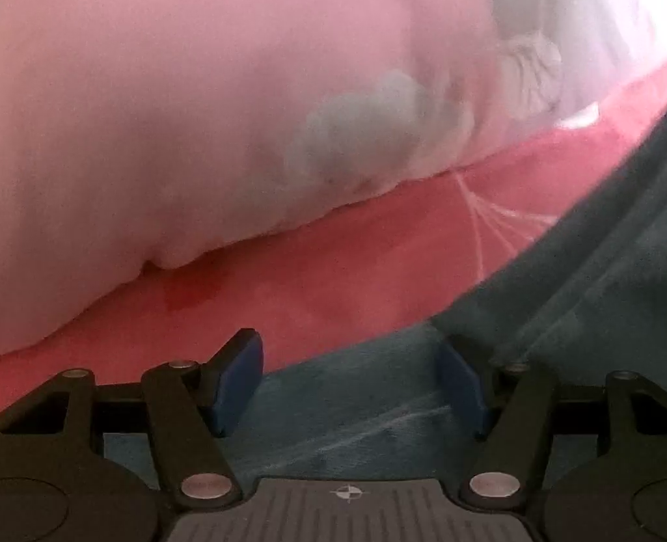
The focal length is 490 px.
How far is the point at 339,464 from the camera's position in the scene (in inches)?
4.75

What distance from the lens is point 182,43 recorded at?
0.121 m

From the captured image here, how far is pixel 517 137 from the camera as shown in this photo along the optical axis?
0.239 meters

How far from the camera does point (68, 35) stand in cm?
10.6

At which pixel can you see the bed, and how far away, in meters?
(297, 284), 0.210 meters

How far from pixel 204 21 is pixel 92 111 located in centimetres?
4.1

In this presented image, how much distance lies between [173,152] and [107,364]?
0.098 metres

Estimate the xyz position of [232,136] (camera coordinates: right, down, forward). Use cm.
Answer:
(-3.2, -4.1, 14.5)

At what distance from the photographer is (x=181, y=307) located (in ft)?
0.664

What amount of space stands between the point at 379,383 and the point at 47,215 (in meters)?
0.112

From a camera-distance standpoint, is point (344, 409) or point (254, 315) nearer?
point (344, 409)

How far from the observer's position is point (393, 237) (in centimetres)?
22.7

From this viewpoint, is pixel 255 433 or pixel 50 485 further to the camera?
pixel 255 433

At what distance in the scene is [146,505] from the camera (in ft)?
0.191

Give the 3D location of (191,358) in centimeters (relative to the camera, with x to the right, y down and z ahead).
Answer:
(-5.6, 3.5, 18.5)

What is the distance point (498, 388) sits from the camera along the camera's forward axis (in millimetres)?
102

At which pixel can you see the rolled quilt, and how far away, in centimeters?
(121, 62), 11.6 centimeters

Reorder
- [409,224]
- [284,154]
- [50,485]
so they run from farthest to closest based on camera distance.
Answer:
[409,224] → [284,154] → [50,485]

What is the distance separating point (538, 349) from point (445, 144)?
0.108 meters
